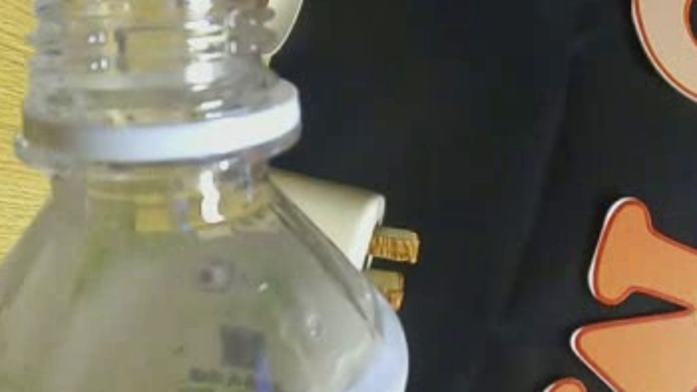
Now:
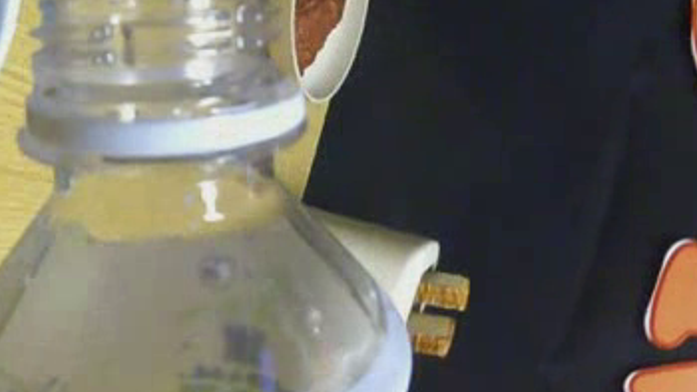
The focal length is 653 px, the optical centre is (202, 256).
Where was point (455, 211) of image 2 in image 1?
[399, 166]
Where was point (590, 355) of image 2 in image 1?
[536, 310]
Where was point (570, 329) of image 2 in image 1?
[516, 284]
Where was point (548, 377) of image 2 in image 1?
[497, 333]
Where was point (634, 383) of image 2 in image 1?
[580, 338]
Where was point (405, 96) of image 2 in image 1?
[345, 55]
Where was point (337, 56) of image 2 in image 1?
[282, 11]
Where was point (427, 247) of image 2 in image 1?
[375, 202]
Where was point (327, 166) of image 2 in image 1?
hidden
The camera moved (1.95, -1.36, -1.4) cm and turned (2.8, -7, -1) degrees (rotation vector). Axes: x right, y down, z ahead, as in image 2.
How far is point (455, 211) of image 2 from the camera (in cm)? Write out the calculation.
Match in image 1: (399, 166)
Lens distortion: too large to triangulate
Depth ≈ 62.9 cm
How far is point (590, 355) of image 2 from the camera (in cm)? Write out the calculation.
Match in image 1: (536, 310)
Lens distortion: too large to triangulate
Depth ≈ 55.4 cm
